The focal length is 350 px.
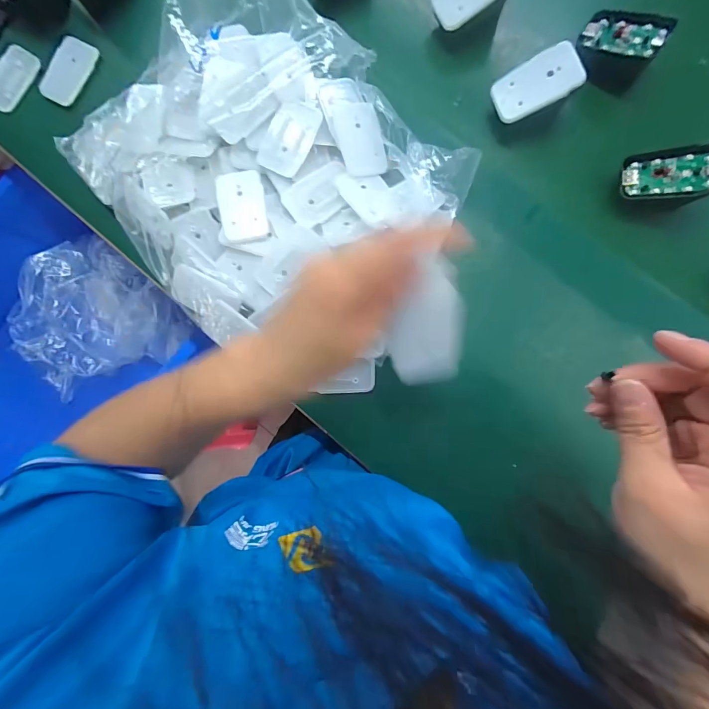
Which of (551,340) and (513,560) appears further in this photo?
(551,340)

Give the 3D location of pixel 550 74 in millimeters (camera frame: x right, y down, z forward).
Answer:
(170, -244, 306)

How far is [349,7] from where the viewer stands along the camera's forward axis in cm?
37.1

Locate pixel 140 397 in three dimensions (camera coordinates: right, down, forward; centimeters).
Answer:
(-15.9, 3.2, 26.1)

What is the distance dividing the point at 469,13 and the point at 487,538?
1.565ft

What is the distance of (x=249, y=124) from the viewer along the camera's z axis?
33.6cm

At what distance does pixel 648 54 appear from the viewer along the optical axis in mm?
303

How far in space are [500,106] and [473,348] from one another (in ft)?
0.730

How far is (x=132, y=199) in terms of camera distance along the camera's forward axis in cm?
32.0

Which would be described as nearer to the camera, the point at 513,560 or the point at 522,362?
the point at 513,560

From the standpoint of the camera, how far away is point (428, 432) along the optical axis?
0.333 m

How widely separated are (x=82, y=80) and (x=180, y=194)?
0.185 meters

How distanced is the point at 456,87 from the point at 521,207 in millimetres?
143

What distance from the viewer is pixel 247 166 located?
0.337 m

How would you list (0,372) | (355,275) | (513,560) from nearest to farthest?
(355,275)
(513,560)
(0,372)

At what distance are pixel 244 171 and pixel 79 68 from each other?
0.230 m

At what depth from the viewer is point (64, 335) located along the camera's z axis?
56.9 cm

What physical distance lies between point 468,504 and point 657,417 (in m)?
0.178

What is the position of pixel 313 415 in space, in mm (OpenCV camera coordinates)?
(-40, 59, 343)

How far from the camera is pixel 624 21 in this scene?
0.316 metres

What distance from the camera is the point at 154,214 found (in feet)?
1.065

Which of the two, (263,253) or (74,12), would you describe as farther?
(74,12)

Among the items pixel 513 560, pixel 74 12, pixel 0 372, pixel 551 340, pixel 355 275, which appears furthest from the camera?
pixel 0 372
